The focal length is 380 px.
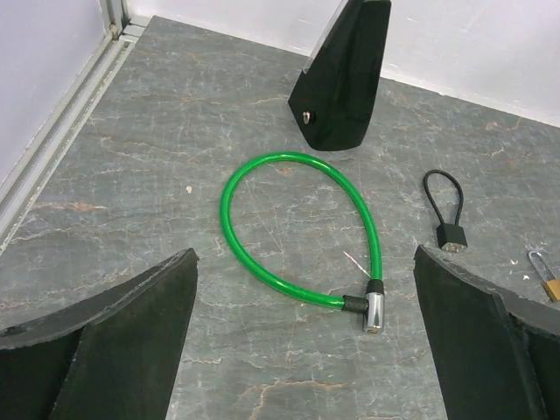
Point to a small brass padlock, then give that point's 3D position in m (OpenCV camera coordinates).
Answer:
(556, 289), at (0.362, 0.104, 0.464)

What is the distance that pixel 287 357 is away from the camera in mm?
375

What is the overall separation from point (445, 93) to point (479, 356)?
0.68 meters

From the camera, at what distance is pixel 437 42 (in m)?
0.61

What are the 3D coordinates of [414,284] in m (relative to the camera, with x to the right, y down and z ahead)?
(0.162, 0.090, 0.443)

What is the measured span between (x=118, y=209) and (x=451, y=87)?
59.2 centimetres

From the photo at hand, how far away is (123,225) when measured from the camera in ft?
1.40

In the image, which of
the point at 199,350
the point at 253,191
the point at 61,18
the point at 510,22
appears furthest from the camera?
the point at 510,22

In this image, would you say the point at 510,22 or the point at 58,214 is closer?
the point at 58,214

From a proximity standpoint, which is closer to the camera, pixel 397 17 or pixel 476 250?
pixel 476 250

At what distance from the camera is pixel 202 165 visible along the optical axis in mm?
487

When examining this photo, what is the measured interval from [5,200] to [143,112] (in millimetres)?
189

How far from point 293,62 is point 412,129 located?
228 mm

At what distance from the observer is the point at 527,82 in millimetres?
644

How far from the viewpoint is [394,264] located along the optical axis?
0.45 meters

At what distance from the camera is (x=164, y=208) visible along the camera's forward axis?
44.5cm

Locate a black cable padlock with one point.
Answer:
[451,234]

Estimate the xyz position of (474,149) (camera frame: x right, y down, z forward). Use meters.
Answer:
(0.322, -0.101, 0.600)

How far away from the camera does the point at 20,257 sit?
389mm
